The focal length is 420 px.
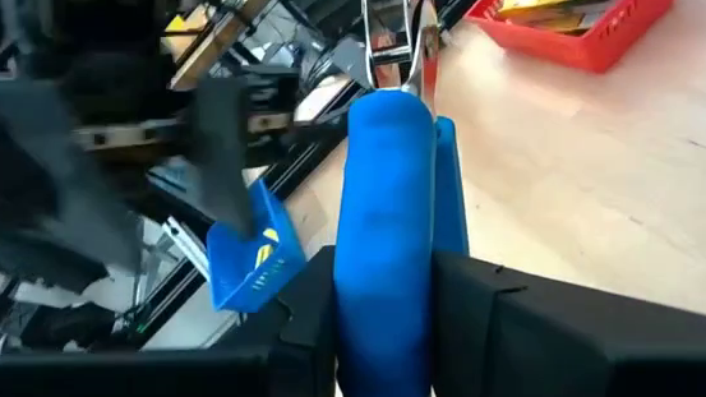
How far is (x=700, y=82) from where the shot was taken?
0.302 m

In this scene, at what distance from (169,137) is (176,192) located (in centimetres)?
40.6

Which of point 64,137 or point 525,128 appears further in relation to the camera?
point 525,128

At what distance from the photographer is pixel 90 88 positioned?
162 millimetres

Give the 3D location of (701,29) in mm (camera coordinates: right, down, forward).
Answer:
(266, -129, 322)

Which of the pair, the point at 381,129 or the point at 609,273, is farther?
the point at 609,273

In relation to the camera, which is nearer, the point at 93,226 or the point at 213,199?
the point at 93,226

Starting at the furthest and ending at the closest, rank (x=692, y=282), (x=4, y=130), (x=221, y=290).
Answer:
(x=221, y=290) > (x=692, y=282) > (x=4, y=130)

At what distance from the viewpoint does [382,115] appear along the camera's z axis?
88 mm

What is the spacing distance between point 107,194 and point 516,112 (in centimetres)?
36.2

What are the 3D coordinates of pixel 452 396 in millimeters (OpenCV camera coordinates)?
(18, 37, 78)

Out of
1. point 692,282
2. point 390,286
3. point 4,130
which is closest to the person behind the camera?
point 390,286

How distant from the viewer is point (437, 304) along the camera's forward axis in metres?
0.084

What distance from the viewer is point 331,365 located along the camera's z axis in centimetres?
7.5

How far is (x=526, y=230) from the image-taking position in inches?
12.90

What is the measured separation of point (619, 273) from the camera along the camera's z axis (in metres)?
0.271

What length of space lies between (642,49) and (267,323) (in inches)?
15.90

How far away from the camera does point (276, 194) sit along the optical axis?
1.910ft

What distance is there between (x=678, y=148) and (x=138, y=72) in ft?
1.098

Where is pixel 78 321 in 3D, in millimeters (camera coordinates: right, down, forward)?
(-395, 176, 579)

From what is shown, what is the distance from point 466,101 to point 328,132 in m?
0.193

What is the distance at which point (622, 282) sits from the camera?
0.876 feet

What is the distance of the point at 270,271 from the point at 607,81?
0.365 m
